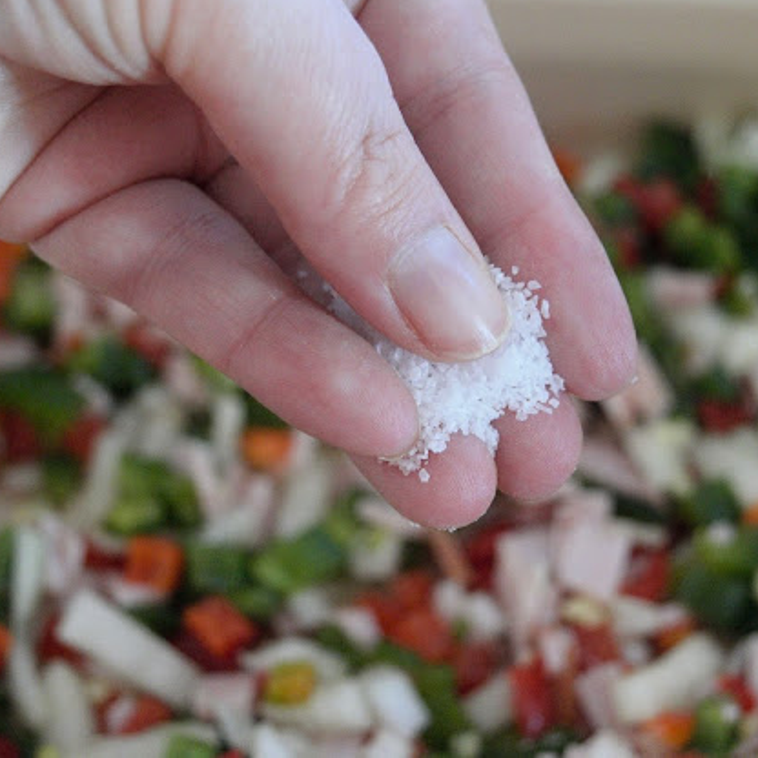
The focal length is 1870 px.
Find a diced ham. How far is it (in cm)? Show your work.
Pixel: (525, 582)
Endpoints: (523, 531), (525, 644)
Apparent span = √((525 - 523)² + (644 - 531)²) = 113 px
Actual span ≈ 1.9 cm
Distance from the camera = focal length · actual span / apparent span = 1870 · 1.9 / 113 = 31.4 cm
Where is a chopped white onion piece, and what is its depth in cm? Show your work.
Pixel: (126, 649)
Endpoints: (66, 607), (192, 691)
Apparent span = √((192 - 66)² + (691 - 607)²) = 151 px
Actual span ≈ 2.4 cm
Distance from the camera = focal length · actual span / apparent span = 1870 · 2.4 / 151 = 29.7 cm
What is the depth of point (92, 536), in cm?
31.5
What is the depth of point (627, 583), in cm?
31.3
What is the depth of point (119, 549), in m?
0.314
